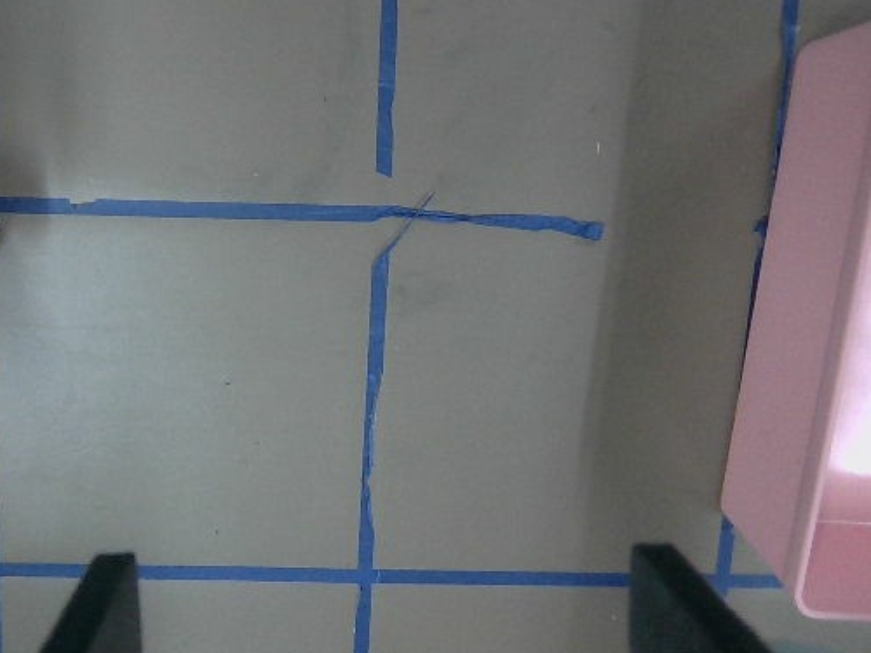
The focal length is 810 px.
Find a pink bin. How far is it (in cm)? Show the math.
Pixel: (796, 498)
Edges: (796, 61), (796, 603)
Apparent size = 603 - 61 = 542 px
Actual size ≈ 30.3 cm
Depth = focal length · actual size / apparent size = 810 · 30.3 / 542 = 45.3 cm
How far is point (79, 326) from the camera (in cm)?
49.3
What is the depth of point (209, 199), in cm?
48.2
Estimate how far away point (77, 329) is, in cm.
49.4
